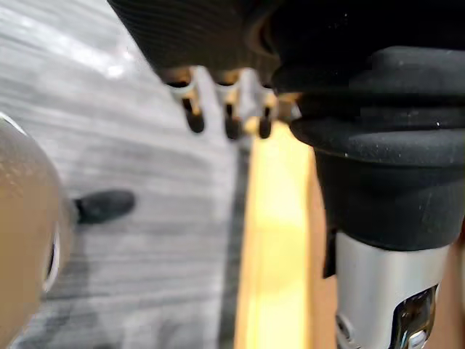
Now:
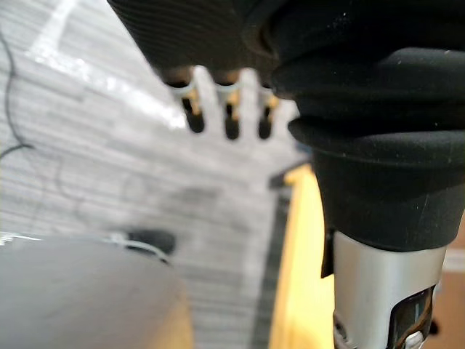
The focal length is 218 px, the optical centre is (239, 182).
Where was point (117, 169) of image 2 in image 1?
[49, 128]
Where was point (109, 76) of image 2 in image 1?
[23, 19]
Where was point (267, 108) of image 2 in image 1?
on the gripper
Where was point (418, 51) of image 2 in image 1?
on the gripper
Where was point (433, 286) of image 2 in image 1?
on the gripper
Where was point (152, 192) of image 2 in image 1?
[97, 152]
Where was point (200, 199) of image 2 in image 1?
[153, 157]
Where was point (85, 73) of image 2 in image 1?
out of view
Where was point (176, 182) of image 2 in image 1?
[124, 140]
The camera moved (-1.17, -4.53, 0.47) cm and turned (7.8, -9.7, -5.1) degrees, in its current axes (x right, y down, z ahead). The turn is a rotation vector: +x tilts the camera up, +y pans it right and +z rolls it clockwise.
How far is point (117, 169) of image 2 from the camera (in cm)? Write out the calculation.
In image 1: (49, 128)
Lens distortion: small
Without the rotation = (49, 128) rotated by (-7.8, 9.7, 5.1) degrees = (113, 150)
Disparity in y = 150 - 169 = -19 px
Pixels from centre = 150 - 182 = -32 px
Depth = (focal length * move down - pixels from centre * move ahead) / disparity = (218 * (-4.53) - (-32) * 0.47) / (-19) = (-987.54 - (-15.04)) / (-19) = -972.5 / (-19) = 51.2 cm
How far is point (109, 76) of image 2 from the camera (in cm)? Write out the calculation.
In image 1: (23, 19)
Lens distortion: too large to triangulate
Estimated depth: about 54.4 cm
